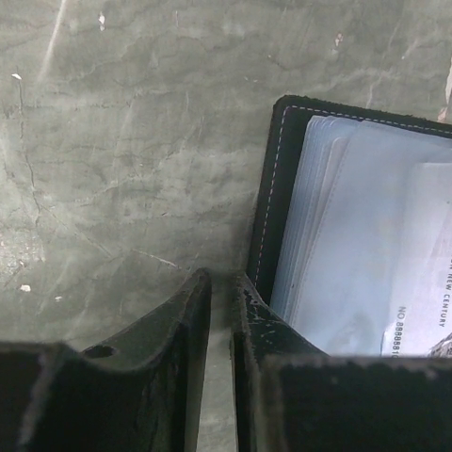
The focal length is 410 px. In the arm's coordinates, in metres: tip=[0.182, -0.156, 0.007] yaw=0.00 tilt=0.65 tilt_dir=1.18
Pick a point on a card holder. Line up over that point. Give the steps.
Card holder: pixel (297, 108)
Where the gripper would land: (216, 271)
Gap right in the picture ≈ 0.026 m
Gap up in the picture ≈ 0.059 m
Picture right, in the arm's axes = (cos(yaw), sin(yaw)) = (cos(0.00), sin(0.00)) = (1.000, 0.000)
Picture up, in the arm's axes = (-sin(yaw), cos(yaw)) = (0.000, 1.000)
Move = gap right × picture right + gap up × picture up = 0.026 × (1.000, 0.000) + 0.059 × (0.000, 1.000) = (0.026, 0.059) m
New position = tip + move = (0.182, -0.156) + (0.026, 0.059) = (0.208, -0.097) m
Distance to move = √(0.026² + 0.059²) = 0.064 m
Lined up to begin with (within 0.02 m)? 0.064 ≥ 0.02, so no
